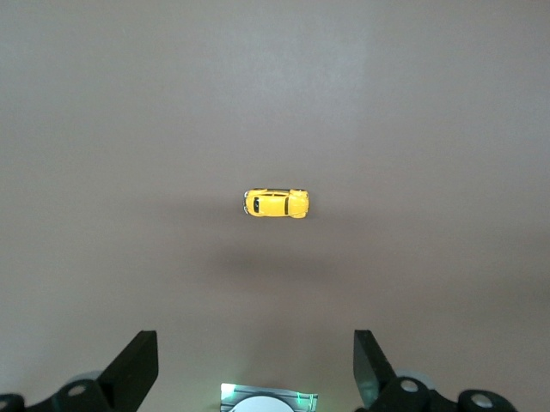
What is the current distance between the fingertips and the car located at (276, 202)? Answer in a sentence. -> Measured from the fingertips, the car located at (276, 202) is 386 mm away.
